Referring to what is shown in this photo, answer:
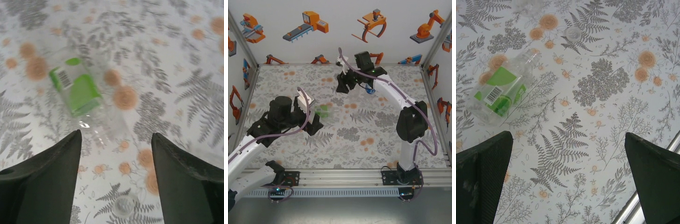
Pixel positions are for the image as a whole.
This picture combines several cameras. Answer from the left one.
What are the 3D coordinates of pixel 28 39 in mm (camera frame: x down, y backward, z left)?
(-139, -384, 160)

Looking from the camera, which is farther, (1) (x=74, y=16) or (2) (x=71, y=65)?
(1) (x=74, y=16)

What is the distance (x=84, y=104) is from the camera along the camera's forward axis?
0.292 meters

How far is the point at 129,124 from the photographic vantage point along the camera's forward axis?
0.334 m

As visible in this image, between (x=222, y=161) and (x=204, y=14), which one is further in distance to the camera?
(x=204, y=14)

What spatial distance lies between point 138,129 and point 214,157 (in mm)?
126

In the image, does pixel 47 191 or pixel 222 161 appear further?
pixel 222 161

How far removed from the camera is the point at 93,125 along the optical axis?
13.57 inches

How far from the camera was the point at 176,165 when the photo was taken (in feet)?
0.284

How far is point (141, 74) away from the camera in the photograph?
339 mm

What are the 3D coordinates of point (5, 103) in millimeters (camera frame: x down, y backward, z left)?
(-15, -378, 198)

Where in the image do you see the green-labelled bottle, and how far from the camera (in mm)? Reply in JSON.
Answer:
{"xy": [79, 94], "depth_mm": 293}

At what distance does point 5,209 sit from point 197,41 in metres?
0.354

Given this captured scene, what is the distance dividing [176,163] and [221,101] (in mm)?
272

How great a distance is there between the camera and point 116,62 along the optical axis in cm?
34.9

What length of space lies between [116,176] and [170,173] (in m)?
0.246

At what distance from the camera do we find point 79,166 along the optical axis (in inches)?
13.43

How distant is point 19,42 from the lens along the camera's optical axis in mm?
386
